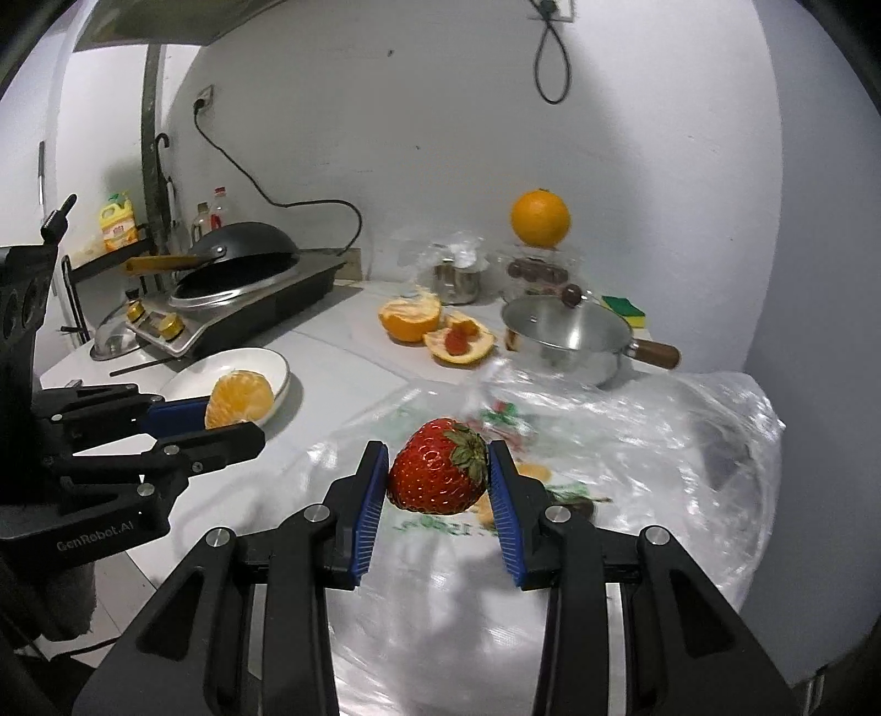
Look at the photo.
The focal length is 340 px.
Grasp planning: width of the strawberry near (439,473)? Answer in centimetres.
3.1
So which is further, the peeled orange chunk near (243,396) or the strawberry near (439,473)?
peeled orange chunk
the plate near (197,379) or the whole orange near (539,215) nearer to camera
plate
